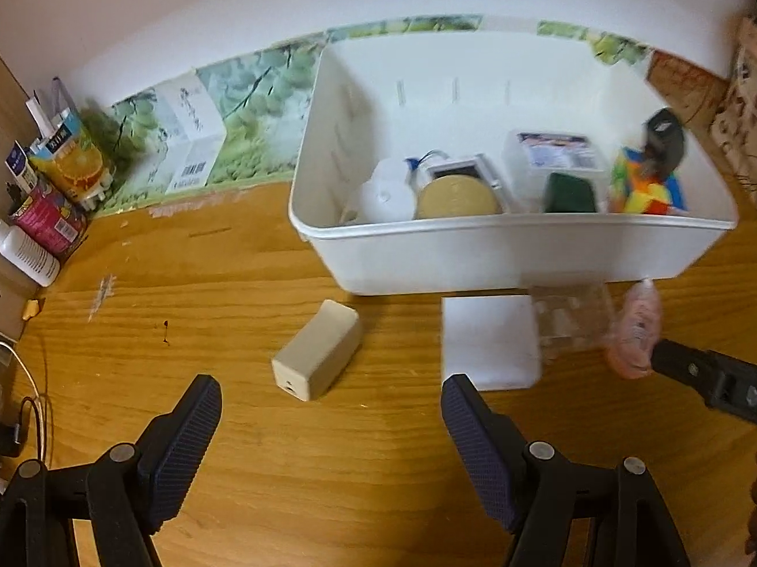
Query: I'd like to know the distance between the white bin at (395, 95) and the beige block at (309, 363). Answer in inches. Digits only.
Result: 11.9
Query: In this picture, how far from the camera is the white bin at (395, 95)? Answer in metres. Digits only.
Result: 0.340
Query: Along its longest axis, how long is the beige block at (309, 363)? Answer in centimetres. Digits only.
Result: 6.3
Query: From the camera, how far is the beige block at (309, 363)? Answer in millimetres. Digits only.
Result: 190
